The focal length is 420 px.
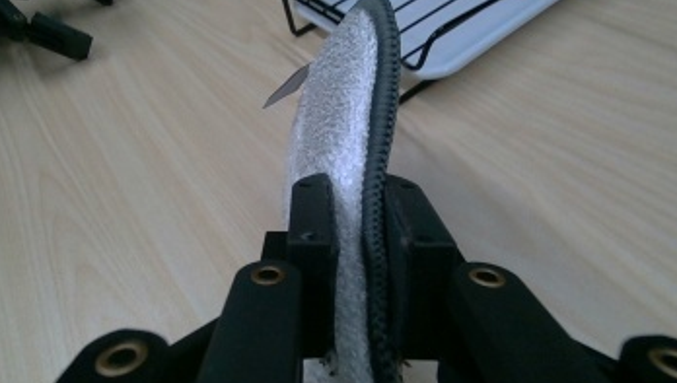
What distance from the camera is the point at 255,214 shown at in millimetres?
221

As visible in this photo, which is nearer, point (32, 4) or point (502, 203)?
point (502, 203)

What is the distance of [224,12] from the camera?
1.108 feet

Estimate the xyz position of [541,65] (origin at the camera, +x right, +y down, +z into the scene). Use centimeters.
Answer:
(12.2, -7.6, 25.9)

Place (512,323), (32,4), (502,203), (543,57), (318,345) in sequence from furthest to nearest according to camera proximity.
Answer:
1. (32,4)
2. (543,57)
3. (502,203)
4. (318,345)
5. (512,323)

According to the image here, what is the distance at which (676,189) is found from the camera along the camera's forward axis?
203 millimetres

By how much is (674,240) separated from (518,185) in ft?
0.210

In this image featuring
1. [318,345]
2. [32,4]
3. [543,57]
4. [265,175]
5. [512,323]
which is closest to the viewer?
[512,323]

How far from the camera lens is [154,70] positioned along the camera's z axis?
30.4cm

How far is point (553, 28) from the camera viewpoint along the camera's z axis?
0.278m

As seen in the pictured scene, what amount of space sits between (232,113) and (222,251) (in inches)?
3.88

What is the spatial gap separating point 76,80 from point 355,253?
318 millimetres

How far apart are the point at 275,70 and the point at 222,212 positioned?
11.5 cm

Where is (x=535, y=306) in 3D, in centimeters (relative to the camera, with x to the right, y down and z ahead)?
(2.8, 1.7, 6.4)

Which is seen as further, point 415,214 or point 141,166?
point 141,166

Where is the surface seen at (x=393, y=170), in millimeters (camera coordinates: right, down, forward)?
(29, -12, 227)

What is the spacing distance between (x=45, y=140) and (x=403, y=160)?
0.788 feet

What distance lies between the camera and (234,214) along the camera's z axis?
223 millimetres

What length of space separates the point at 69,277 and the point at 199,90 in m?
0.143

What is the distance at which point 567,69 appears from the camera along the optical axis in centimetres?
25.5

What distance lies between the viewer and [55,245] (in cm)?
22.3

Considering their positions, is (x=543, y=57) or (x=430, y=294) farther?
(x=543, y=57)

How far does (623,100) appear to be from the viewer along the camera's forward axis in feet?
0.778
